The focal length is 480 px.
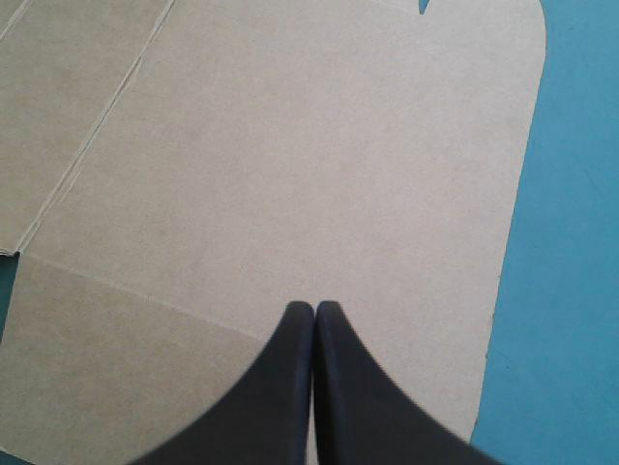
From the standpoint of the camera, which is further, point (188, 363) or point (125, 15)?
point (125, 15)

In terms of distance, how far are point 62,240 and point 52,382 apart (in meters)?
0.082

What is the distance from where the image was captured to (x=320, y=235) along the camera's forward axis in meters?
0.307

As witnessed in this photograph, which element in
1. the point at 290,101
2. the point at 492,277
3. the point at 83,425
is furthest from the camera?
the point at 290,101

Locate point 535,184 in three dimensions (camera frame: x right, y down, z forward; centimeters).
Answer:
(15.6, -1.8, 33.2)

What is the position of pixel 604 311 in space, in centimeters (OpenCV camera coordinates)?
(18.5, 6.3, 30.2)

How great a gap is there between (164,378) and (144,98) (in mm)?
187

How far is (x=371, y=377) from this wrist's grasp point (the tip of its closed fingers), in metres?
0.039

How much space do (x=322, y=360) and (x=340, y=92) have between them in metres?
0.282

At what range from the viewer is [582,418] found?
0.278 metres

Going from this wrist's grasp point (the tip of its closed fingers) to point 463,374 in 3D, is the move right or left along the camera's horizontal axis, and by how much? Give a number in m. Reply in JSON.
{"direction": "right", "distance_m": 0.090}

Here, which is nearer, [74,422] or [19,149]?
[74,422]

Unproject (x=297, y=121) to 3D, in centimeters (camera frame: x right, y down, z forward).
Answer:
(-0.8, -6.2, 33.7)

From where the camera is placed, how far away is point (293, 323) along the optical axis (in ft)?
0.343

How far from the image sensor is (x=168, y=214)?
305 millimetres

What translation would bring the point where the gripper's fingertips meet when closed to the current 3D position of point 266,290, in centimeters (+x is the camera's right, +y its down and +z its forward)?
(-2.7, 1.7, 16.9)

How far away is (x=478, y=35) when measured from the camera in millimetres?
377

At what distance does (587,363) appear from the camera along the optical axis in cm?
29.0

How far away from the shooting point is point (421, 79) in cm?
35.8

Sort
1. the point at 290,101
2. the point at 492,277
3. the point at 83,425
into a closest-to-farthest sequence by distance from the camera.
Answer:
the point at 83,425
the point at 492,277
the point at 290,101

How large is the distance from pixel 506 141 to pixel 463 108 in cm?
3.8

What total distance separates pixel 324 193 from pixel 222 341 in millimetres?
114

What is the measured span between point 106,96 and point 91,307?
14.6 cm

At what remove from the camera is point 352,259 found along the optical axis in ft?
0.995

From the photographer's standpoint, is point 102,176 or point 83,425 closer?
point 83,425

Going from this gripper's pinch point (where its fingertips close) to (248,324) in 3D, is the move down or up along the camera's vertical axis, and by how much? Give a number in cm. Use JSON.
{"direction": "down", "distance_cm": 3.5}

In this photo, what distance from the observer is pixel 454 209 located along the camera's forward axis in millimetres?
321
